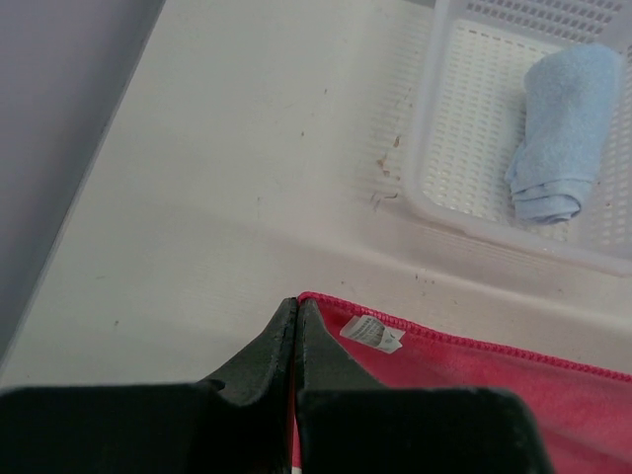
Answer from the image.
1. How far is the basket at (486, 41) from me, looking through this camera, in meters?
roughly 0.477 m
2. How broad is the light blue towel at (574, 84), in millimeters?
roughly 78 mm
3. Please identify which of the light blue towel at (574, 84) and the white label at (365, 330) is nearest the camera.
the white label
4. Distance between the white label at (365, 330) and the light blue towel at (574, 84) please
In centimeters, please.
roughly 36.9 cm
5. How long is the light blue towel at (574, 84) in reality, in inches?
roughly 7.1 in
